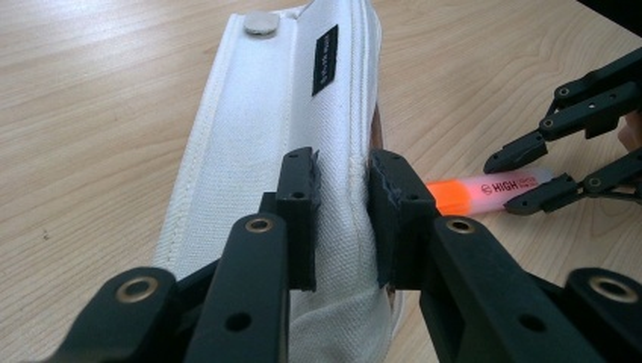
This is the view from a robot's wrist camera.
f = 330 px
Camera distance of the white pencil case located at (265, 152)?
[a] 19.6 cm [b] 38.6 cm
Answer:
[a] 19.6 cm
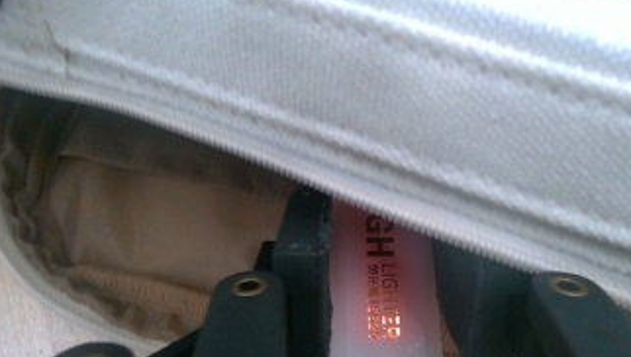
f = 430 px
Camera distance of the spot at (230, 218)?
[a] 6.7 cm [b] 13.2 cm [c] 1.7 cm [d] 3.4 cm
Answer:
[b] 13.2 cm
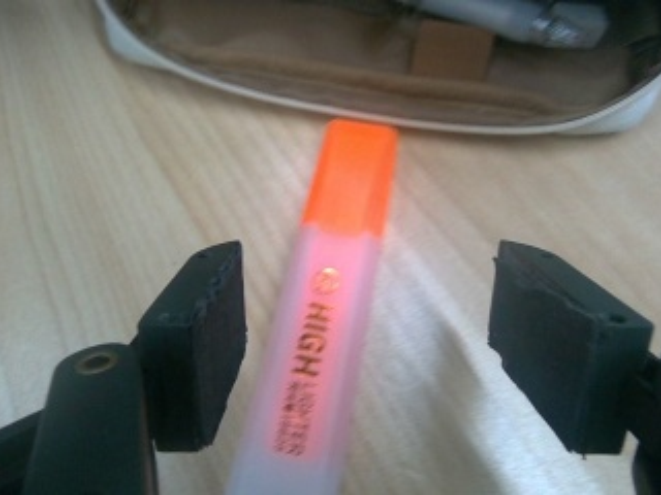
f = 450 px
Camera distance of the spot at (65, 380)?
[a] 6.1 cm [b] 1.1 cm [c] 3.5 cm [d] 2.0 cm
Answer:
[a] 6.1 cm
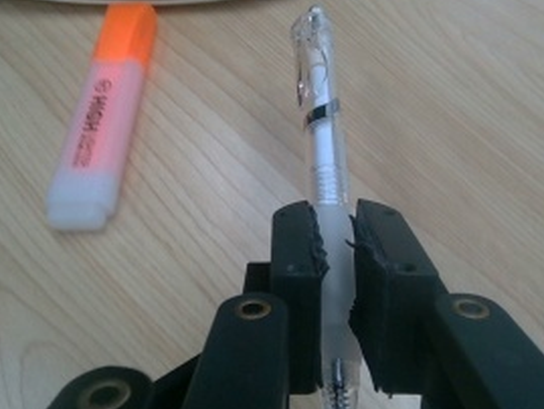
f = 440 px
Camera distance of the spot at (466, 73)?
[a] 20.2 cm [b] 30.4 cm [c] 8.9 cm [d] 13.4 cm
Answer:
[a] 20.2 cm
